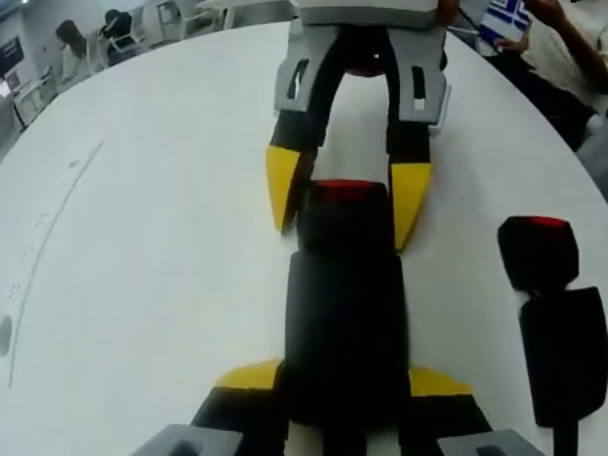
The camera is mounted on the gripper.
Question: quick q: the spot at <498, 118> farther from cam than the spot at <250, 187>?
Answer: Yes

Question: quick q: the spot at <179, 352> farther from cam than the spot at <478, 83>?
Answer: No

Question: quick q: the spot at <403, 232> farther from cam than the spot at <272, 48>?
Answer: No

